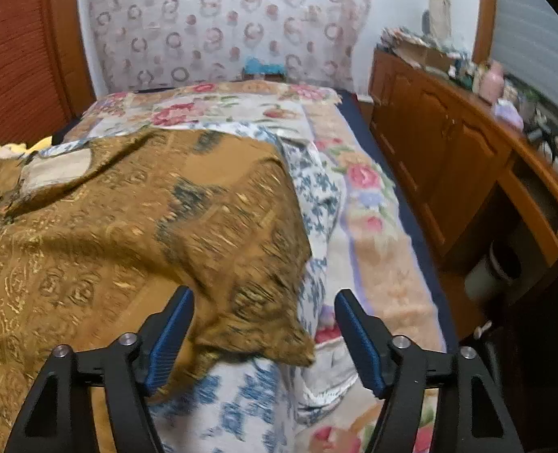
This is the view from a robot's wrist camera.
In terms of distance from the camera, by what margin does the spot at (453, 119) exceed the spot at (176, 322)?
a: 78 centimetres b: 23 centimetres c: 52 centimetres d: 35 centimetres
Answer:
a: 78 centimetres
Depth to the spot at (346, 145), please.
a: 152 centimetres b: 44 centimetres c: 82 centimetres
Answer:
c: 82 centimetres
What's the camera's distance to the spot at (257, 91)?
a: 79 centimetres b: 115 centimetres c: 38 centimetres d: 55 centimetres
Answer:
b: 115 centimetres
Is the spot at (291, 42) out past 100 centimetres from the camera?
a: Yes b: No
Answer:
a: Yes
Need to know the nearer one: the spot at (198, 254) or the spot at (463, 214).
a: the spot at (198, 254) b: the spot at (463, 214)
Answer:
a: the spot at (198, 254)
